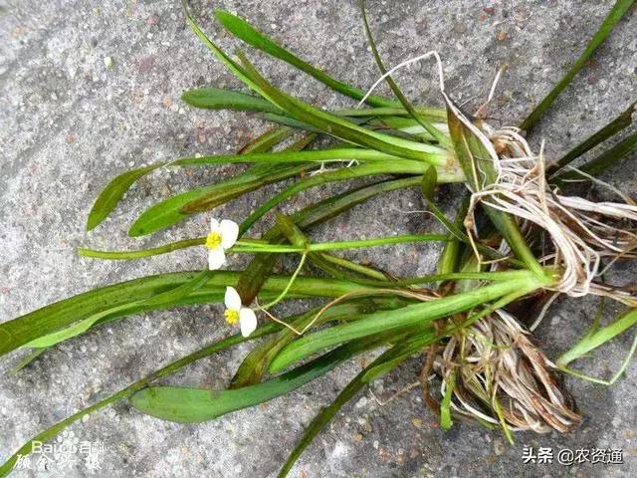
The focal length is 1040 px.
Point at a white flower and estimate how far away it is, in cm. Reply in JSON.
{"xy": [220, 241], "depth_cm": 30.9}
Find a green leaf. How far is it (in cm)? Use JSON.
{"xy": [401, 319], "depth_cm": 32.2}
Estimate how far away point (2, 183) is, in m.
0.42
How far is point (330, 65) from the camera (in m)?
0.37
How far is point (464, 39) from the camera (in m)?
0.36
